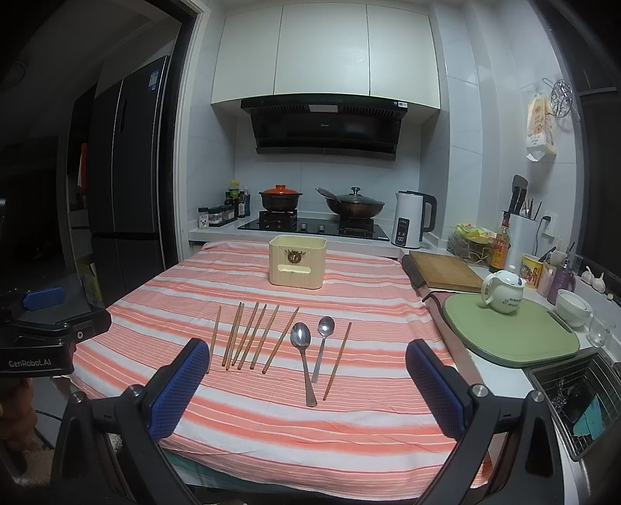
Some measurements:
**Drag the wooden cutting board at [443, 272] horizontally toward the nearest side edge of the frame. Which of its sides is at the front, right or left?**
Right

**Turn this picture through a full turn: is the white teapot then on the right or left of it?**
Right

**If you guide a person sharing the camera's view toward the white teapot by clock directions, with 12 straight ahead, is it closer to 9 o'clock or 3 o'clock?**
3 o'clock

